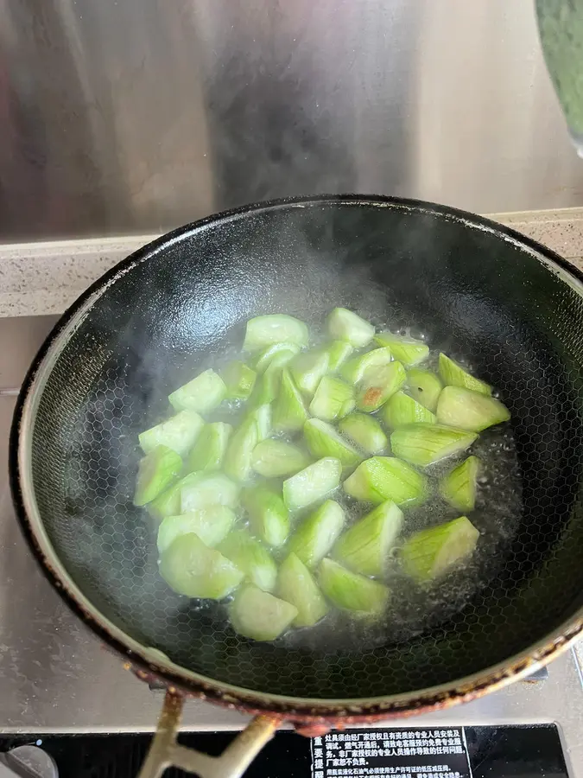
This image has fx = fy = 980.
Work out how long the green vegetable chunk near (429, 443) is. Tell me briefly.
Around 4.8 cm, longest side.
camera to the green vegetable chunk near (429, 443) distance pls
Tell me briefly.
It's roughly 55.2 cm from the lens.
